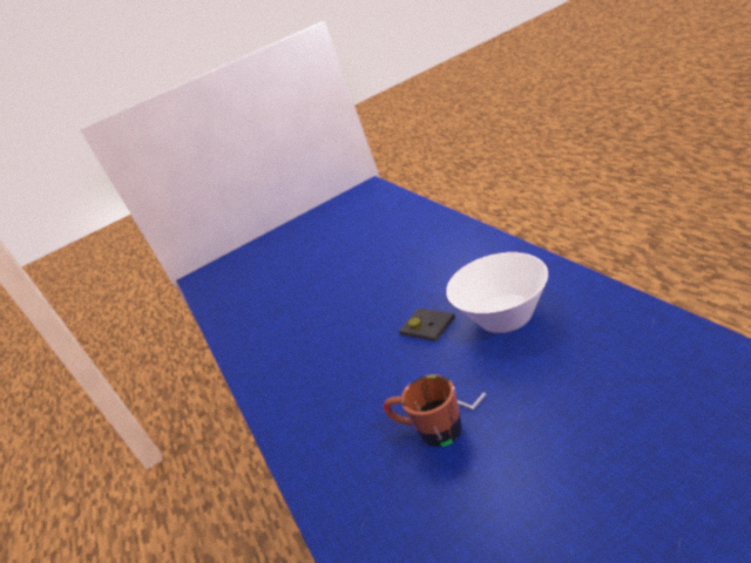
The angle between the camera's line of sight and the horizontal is 30°.
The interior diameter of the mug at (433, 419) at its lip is 2.5 inches.
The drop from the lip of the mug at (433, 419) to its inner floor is 2.6 inches.
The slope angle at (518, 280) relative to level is 62°.
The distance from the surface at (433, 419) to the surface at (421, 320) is 11.2 inches.
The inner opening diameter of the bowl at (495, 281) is 6.1 inches.
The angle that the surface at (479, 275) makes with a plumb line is 27°.
